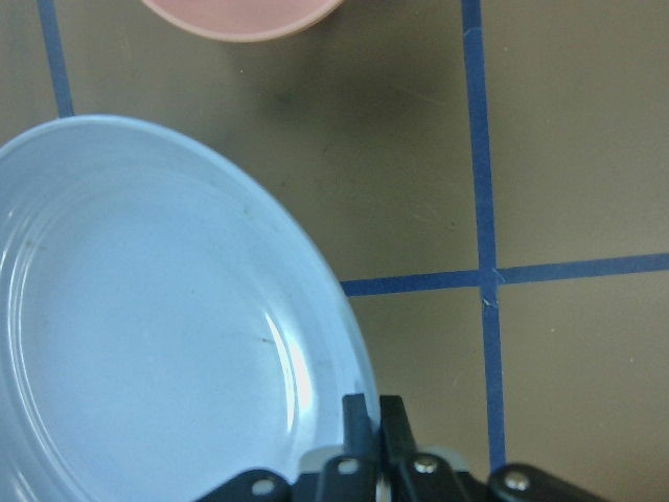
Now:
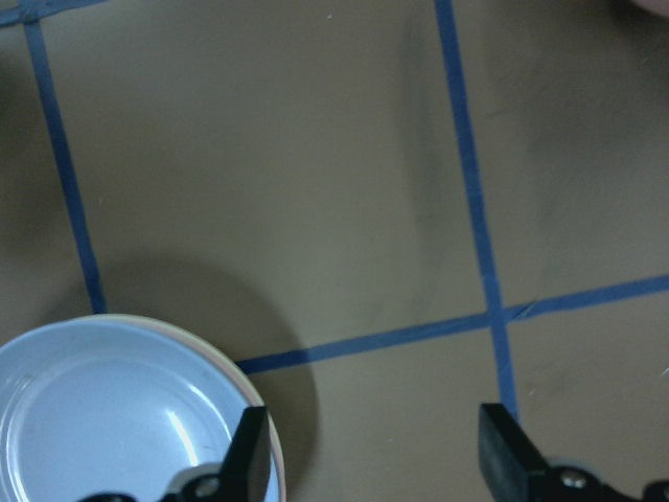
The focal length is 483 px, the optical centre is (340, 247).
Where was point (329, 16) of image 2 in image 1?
out of view
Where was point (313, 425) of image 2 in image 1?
out of view
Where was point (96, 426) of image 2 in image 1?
out of view
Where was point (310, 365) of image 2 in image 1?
out of view
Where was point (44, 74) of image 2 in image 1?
out of view
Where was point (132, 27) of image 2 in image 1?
out of view
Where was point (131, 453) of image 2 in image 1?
out of view
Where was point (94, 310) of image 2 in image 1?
out of view
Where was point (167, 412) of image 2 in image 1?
out of view
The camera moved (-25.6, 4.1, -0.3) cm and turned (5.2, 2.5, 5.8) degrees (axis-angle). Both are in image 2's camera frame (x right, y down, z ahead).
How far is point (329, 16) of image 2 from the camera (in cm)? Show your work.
Match in image 1: out of view, so can't triangulate
Depth by eye ≈ 28.4 cm
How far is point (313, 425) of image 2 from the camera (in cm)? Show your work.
Match in image 1: out of view, so can't triangulate
Depth by eye ≈ 31.0 cm
